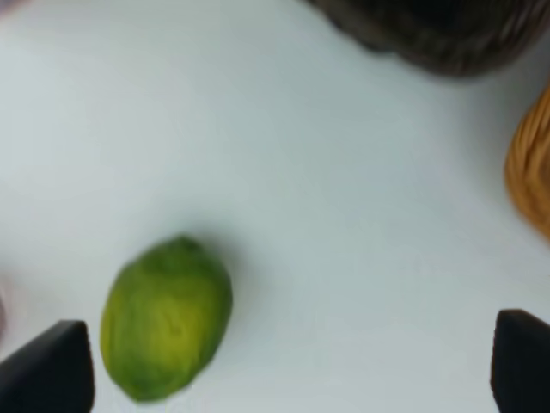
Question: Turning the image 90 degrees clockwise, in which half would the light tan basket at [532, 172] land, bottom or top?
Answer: Bottom

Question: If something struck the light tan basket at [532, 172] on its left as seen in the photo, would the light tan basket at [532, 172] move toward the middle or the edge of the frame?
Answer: The edge

